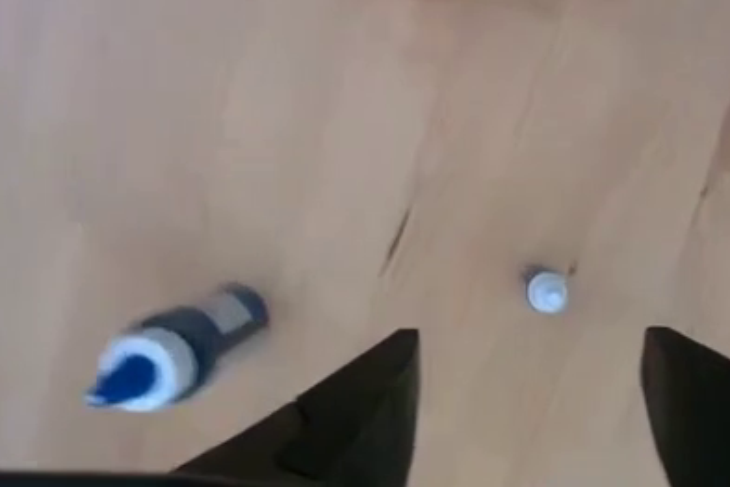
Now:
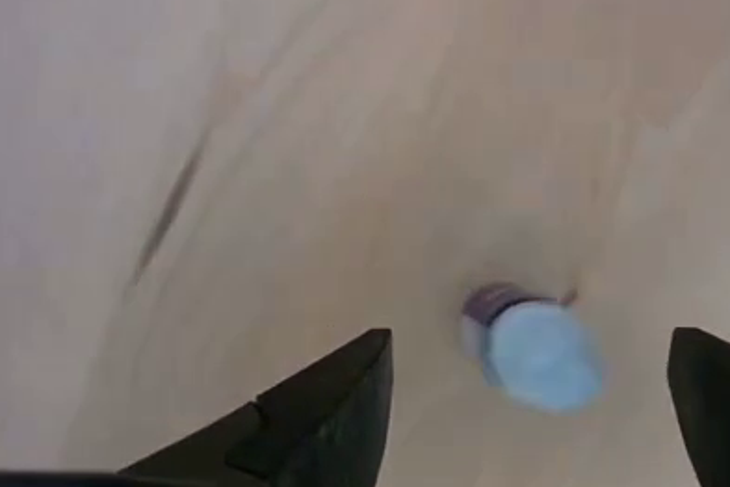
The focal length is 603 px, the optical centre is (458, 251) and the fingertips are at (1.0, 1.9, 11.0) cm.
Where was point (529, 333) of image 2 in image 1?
[540, 285]
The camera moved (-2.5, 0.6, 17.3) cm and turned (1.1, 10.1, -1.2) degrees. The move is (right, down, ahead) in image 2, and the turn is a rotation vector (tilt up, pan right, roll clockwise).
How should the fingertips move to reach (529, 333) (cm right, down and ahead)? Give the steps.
Same point in image 1: (540, 285)
Lens distortion: small
Corrected for the turn = (540, 285) rotated by (-1.1, -10.1, 1.2) degrees = (432, 297)
Disparity in x = 432 − 529 = -97 px
Pixels from centre = 432 − 458 = -26 px
Depth = (focal length × move right − pixels from centre × move ahead) / disparity = (603 × (-2.5) − (-26) × 17.3) / (-97) = (-1507.5 − (-449.8)) / (-97) = -1057.7 / (-97) = 10.9 cm
Right of the camera = (x − centre x) × depth / focal length = (529 − 458) × 10.9 / 603 = 1.3 cm
Down from the camera = (y − centre y) × depth / focal length = (333 − 251) × 10.9 / 603 = 1.5 cm
From the fingertips = (right, down, depth) − fingertips = (1.3, 1.5, 10.9) − (1.0, 1.9, 11.0) = (0.3, -0.4, -0.1) cm
Is that point where the fingertips would close? yes
